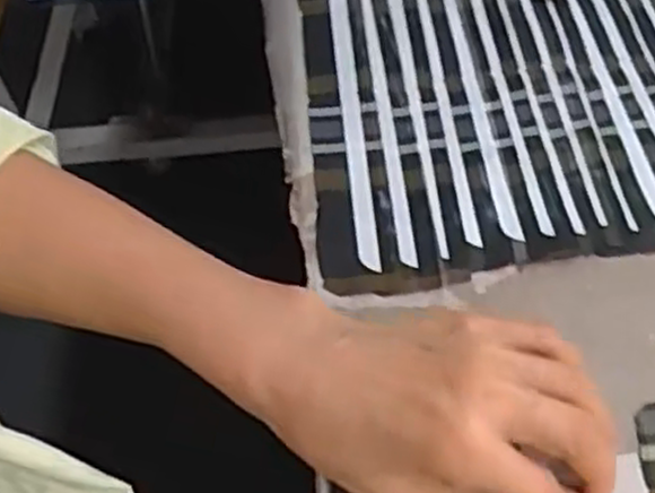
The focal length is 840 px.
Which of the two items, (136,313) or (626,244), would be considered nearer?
(136,313)

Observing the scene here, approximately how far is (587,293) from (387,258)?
0.10 m

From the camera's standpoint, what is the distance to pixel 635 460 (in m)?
0.36

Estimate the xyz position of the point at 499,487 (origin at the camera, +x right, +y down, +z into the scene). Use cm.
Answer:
(6.3, 8.7, 30.7)

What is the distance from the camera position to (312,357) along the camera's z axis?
327 mm

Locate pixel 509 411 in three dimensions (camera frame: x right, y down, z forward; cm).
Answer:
(6.8, 6.1, 31.1)

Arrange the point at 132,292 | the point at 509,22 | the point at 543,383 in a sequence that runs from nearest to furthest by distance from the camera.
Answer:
the point at 543,383 → the point at 132,292 → the point at 509,22

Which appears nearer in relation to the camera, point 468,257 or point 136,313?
point 136,313

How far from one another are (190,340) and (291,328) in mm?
42

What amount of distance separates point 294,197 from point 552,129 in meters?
0.15

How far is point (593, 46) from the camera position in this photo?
0.49 m

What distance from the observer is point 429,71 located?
1.600 feet

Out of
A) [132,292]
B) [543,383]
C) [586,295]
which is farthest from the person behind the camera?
[586,295]

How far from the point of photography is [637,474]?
14.06 inches

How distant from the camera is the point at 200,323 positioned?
1.137 feet

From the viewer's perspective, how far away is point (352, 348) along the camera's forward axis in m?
0.33

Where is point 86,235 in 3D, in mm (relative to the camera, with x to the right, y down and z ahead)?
(-100, -5, 373)

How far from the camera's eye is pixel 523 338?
1.106 ft

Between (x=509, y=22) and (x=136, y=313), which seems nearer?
(x=136, y=313)

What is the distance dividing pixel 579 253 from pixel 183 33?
1.19m

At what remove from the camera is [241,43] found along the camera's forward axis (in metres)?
1.46

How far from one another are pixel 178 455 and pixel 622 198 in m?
0.31

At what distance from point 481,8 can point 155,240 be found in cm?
26.6
